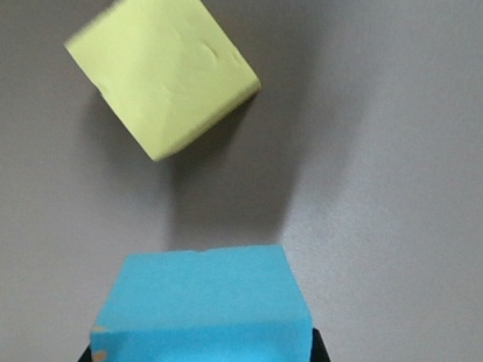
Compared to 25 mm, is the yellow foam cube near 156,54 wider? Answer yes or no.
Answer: yes
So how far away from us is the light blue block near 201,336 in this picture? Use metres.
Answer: About 0.120 m.
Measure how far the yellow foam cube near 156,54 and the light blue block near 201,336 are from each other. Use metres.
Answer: Looks like 0.121 m.
